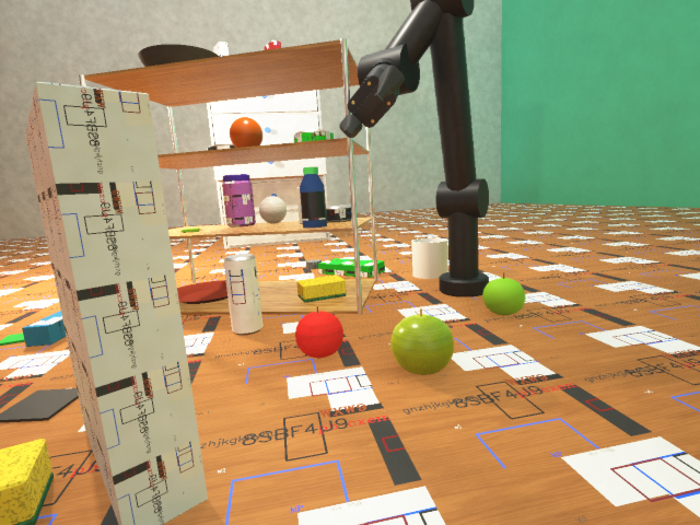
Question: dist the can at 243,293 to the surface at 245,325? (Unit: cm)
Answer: 5.5 cm

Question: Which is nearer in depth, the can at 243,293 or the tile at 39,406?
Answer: the tile

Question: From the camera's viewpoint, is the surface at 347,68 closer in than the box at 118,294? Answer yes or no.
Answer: no

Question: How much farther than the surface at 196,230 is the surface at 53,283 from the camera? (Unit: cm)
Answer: 39.4 cm

